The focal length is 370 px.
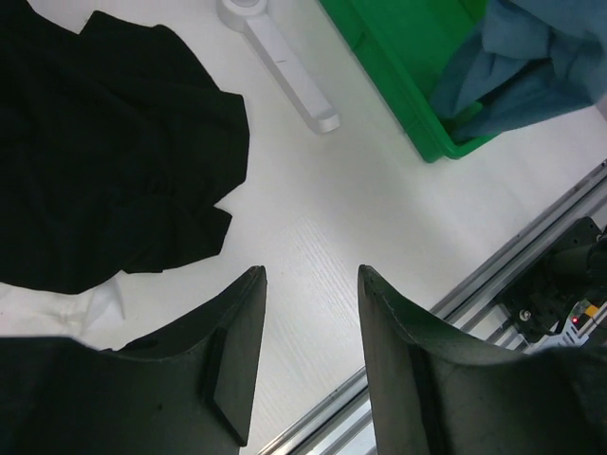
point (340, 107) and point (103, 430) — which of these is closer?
point (103, 430)

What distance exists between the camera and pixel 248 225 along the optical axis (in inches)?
15.30

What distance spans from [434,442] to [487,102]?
0.42m

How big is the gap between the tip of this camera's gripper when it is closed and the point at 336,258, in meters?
0.26

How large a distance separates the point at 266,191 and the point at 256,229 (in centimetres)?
4.5

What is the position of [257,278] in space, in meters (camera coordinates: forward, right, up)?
(0.129, -0.018, -0.017)

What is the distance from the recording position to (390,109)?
0.47 m

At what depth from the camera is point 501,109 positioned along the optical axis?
0.38m

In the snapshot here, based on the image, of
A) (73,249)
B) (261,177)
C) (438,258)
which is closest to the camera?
(73,249)

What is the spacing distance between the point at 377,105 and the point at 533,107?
177 millimetres

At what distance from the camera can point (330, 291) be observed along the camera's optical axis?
39.6 centimetres

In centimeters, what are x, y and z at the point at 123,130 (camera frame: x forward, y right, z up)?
(34.8, -17.5, 9.2)

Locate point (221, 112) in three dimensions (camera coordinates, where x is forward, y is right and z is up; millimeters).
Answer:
(388, -91, 121)

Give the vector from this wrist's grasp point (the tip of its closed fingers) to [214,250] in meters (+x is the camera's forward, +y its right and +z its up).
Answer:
(0.211, -0.092, -0.003)

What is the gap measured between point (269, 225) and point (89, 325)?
189mm

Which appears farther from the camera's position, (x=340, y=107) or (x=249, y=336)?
(x=340, y=107)

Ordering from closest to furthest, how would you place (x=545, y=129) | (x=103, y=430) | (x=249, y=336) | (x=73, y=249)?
(x=103, y=430), (x=249, y=336), (x=73, y=249), (x=545, y=129)

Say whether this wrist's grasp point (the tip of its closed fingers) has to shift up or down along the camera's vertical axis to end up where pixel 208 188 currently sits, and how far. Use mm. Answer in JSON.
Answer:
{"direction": "up", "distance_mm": 60}

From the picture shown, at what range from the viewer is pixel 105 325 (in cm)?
33.2

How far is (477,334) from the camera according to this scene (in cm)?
42.9

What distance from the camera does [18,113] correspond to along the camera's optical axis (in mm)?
326

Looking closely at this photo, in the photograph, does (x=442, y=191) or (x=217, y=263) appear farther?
(x=442, y=191)

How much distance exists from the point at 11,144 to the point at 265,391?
1.012 feet

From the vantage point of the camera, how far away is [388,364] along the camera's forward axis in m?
0.09

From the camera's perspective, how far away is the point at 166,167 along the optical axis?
0.35m

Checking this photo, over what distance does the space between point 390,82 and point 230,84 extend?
0.19 m

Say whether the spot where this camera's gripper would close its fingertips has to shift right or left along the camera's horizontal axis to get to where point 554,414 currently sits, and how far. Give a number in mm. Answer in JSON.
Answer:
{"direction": "right", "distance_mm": 22}
